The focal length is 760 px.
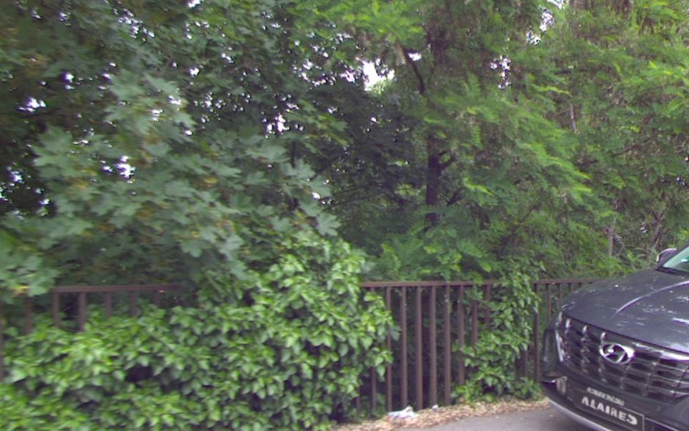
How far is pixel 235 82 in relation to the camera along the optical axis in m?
8.21

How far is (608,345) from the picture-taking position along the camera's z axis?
14.7 ft

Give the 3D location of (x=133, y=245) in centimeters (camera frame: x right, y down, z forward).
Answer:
(-130, 18, 481)

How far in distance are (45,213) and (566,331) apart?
10.7ft

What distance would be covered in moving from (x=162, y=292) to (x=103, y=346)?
0.77m

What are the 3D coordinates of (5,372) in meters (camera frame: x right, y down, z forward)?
(-1.80, 0.81, 4.15)

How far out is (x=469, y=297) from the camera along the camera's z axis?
5.92 m

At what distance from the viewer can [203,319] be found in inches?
176

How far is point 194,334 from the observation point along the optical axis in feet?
14.6

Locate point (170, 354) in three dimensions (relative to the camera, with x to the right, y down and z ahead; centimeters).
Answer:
(-94, 73, 419)

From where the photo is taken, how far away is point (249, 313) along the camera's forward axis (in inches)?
178

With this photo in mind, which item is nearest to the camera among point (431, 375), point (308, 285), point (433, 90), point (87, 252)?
point (87, 252)

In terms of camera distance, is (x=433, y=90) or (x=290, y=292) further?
(x=433, y=90)

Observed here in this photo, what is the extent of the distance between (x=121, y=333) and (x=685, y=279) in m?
3.53

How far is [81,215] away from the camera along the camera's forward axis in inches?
164

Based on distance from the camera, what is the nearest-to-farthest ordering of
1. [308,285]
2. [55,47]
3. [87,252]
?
[87,252] < [308,285] < [55,47]

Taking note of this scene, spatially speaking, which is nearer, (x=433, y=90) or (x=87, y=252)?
(x=87, y=252)

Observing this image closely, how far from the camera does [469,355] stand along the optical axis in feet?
19.3

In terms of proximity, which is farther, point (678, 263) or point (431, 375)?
point (431, 375)

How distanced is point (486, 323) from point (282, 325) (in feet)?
7.06

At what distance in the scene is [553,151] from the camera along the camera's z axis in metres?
6.30

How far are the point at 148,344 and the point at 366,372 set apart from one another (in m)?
5.82

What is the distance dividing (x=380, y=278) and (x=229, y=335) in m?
1.92
